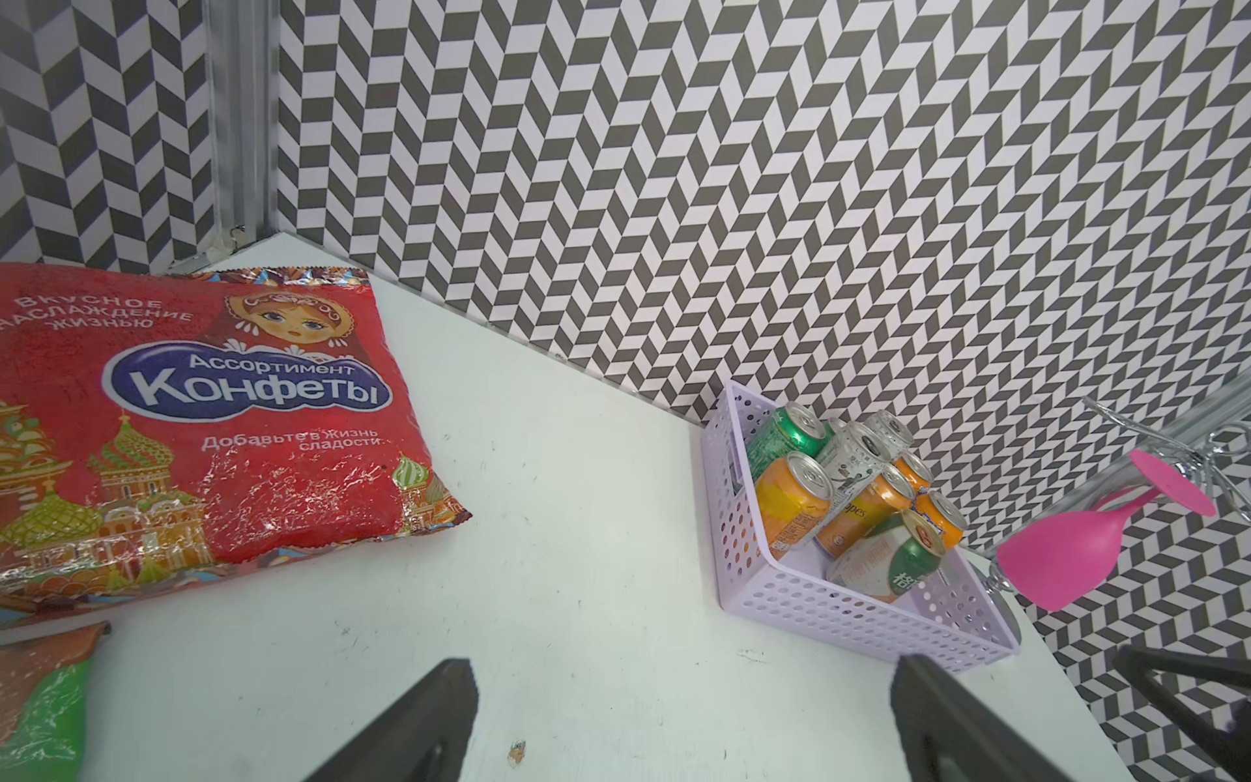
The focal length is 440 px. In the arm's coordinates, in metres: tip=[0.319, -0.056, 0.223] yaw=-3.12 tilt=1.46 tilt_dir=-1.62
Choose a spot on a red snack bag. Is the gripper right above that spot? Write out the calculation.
Red snack bag: pixel (210, 438)
Going straight down, the gripper lands: below the image
Gap right in the image ≈ -0.195 m
Gap up in the image ≈ 0.146 m
Image right, in the arm's axes = (cos(yaw), sin(yaw)) = (cos(-3.12), sin(-3.12)) = (-1.000, -0.022)
Image up, in the arm's axes = (-sin(yaw), cos(yaw)) = (0.022, -1.000)
Move = gap right · image right + gap up · image up = -0.195 · (-1.000, -0.022) + 0.146 · (0.022, -1.000) = (0.198, -0.142) m
Target = tip + move = (0.319, -0.056) + (0.198, -0.142) = (0.517, -0.198) m
Distance to move = √(0.198² + (-0.142)²) = 0.244 m
Lined up (within 0.02 m)? 0.244 ≥ 0.02, so no
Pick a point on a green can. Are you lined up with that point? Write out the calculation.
Green can: pixel (892, 558)
Going straight down, the gripper lands: below the image
Gap right in the image ≈ 0.316 m
Gap up in the image ≈ 0.233 m
Image right, in the arm's axes = (cos(yaw), sin(yaw)) = (cos(-3.12), sin(-3.12)) = (-1.000, -0.022)
Image up, in the arm's axes = (-sin(yaw), cos(yaw)) = (0.022, -1.000)
Move = gap right · image right + gap up · image up = 0.316 · (-1.000, -0.022) + 0.233 · (0.022, -1.000) = (-0.311, -0.240) m
Target = tip + move = (0.319, -0.056) + (-0.311, -0.240) = (0.008, -0.296) m
Distance to move = √((-0.311)² + (-0.240)²) = 0.393 m
Lined up (within 0.02 m)? 0.393 ≥ 0.02, so no
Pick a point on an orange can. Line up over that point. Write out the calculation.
Orange can: pixel (888, 495)
Going straight down, the gripper lands: below the image
Gap right in the image ≈ 0.319 m
Gap up in the image ≈ 0.293 m
Image right, in the arm's axes = (cos(yaw), sin(yaw)) = (cos(-3.12), sin(-3.12)) = (-1.000, -0.022)
Image up, in the arm's axes = (-sin(yaw), cos(yaw)) = (0.022, -1.000)
Move = gap right · image right + gap up · image up = 0.319 · (-1.000, -0.022) + 0.293 · (0.022, -1.000) = (-0.313, -0.300) m
Target = tip + move = (0.319, -0.056) + (-0.313, -0.300) = (0.006, -0.356) m
Distance to move = √((-0.313)² + (-0.300)²) = 0.434 m
Lined up before moving (within 0.02 m)? 0.434 ≥ 0.02, so no
